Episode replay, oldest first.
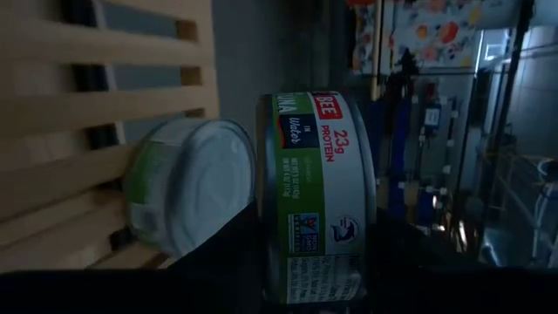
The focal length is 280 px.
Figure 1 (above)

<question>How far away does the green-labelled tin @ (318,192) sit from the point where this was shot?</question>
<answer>0.08 m.</answer>
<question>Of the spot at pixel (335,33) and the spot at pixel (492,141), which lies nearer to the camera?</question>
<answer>The spot at pixel (335,33).</answer>
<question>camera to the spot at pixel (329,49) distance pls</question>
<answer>2.73 m.</answer>
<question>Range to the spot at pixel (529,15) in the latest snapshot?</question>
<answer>2.90 m.</answer>
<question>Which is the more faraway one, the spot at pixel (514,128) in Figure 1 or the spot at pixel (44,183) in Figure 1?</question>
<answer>The spot at pixel (514,128) in Figure 1.</answer>
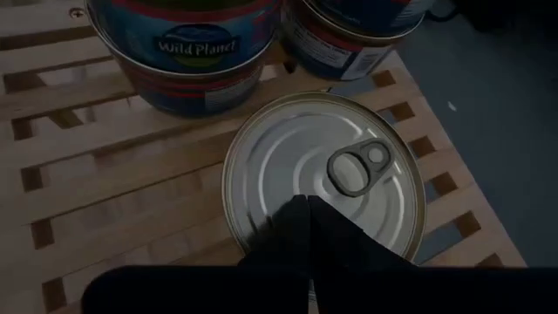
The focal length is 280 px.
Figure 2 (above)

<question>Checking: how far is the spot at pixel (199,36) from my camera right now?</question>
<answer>0.09 m.</answer>
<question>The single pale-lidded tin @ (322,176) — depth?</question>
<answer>0.13 m.</answer>
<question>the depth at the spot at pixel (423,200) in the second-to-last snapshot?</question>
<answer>3.91 m.</answer>
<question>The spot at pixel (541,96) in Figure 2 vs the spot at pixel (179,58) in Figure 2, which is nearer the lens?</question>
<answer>The spot at pixel (179,58) in Figure 2.</answer>
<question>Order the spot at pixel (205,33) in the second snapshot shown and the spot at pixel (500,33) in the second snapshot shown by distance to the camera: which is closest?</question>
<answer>The spot at pixel (205,33) in the second snapshot shown.</answer>
